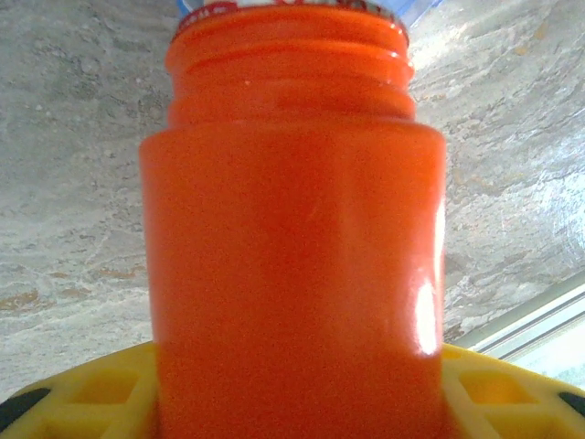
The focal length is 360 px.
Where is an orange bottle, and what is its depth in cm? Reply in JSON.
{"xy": [293, 174], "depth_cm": 5.1}
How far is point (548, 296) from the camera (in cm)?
23.3
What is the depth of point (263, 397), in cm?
5.4
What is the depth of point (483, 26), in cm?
11.3
